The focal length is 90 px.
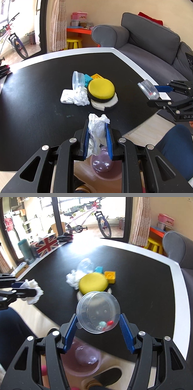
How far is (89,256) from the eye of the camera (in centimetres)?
38.5

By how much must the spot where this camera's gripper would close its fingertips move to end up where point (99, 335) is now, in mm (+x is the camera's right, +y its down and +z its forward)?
(4, 57, 61)

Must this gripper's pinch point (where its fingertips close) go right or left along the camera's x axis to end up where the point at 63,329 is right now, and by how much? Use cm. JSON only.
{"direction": "left", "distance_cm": 3.8}

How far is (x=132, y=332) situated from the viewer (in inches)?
3.14

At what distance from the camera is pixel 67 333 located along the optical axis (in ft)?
0.260

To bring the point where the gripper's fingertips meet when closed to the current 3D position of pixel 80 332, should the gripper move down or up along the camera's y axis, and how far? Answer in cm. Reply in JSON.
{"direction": "down", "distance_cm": 5.4}

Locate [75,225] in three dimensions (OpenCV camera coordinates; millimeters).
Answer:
(-394, -1226, 1294)

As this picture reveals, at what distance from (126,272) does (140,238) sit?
1.160 meters

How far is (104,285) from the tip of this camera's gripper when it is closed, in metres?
0.103

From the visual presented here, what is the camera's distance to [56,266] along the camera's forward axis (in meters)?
0.365

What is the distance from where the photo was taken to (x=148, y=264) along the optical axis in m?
0.338

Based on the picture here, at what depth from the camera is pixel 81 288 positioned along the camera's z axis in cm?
22.1

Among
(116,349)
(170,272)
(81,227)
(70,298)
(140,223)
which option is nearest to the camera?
(116,349)

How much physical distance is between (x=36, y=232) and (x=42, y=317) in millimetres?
2905

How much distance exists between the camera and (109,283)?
279 mm

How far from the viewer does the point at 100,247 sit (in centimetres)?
43.6

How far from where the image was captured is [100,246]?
44.6 cm

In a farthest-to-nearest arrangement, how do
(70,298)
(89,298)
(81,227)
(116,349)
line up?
1. (81,227)
2. (70,298)
3. (116,349)
4. (89,298)

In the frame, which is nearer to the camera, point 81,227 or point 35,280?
point 35,280

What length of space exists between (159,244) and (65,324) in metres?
1.459

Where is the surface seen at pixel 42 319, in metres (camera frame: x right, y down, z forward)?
(-0.479, 0.228, 0.685)

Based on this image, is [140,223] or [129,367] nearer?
[129,367]

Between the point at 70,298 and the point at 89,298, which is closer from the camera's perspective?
the point at 89,298

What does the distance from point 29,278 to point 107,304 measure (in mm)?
393

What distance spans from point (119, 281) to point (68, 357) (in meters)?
0.508

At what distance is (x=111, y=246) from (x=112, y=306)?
421 millimetres

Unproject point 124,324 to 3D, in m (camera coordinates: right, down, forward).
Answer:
(0.032, 0.035, 0.098)
